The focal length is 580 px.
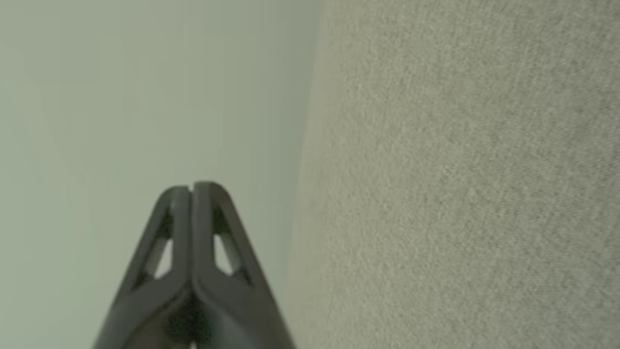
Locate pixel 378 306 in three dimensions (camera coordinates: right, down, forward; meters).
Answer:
(0.036, 0.071, 0.335)

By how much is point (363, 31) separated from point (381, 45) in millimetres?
27

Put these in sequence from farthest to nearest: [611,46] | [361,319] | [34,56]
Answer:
[34,56] > [361,319] > [611,46]

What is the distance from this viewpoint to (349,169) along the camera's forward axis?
36.4cm

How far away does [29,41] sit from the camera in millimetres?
649

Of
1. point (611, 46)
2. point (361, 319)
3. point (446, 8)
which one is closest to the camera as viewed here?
point (611, 46)

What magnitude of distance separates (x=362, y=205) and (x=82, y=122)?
1.633 feet

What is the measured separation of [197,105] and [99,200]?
198 millimetres

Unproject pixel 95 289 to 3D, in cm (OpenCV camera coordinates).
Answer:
(-32.2, 17.8, 84.9)

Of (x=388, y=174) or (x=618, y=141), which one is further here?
(x=388, y=174)

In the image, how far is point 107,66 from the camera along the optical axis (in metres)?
0.693

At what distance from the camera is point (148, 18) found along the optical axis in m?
0.680

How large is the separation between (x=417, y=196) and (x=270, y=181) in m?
0.577

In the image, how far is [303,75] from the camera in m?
0.775

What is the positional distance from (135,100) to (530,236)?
604mm

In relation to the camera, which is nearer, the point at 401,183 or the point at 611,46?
the point at 611,46

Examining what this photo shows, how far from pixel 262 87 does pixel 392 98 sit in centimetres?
48.8

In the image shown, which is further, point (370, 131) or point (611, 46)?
point (370, 131)

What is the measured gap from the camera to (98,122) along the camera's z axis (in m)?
0.725

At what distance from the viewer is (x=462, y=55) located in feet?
0.781

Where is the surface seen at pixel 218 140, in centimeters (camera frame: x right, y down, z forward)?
(-12.2, -4.7, 79.3)

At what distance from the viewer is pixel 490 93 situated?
22.3cm

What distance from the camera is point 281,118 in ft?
2.623
